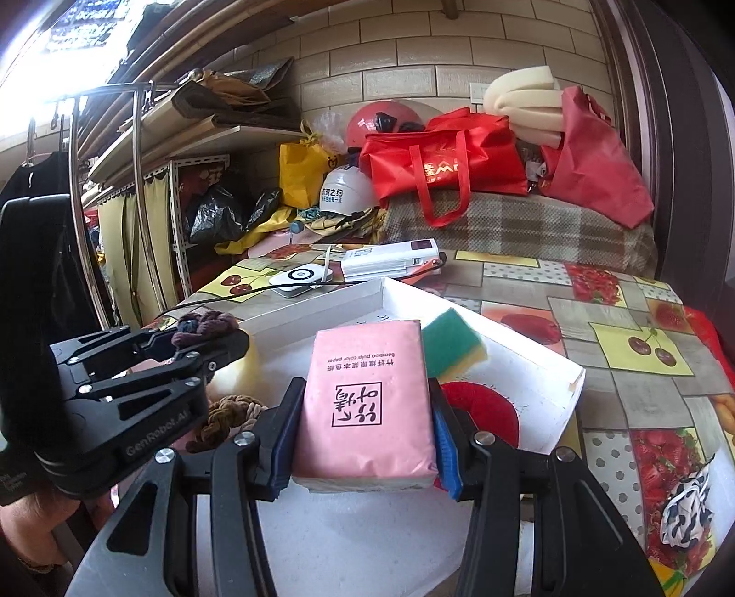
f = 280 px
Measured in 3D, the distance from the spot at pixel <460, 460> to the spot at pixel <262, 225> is 0.931 m.
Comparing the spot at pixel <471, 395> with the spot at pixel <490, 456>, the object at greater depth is the spot at pixel <471, 395>.
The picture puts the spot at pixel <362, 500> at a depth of 0.139 m.
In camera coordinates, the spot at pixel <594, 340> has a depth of 0.256 m.
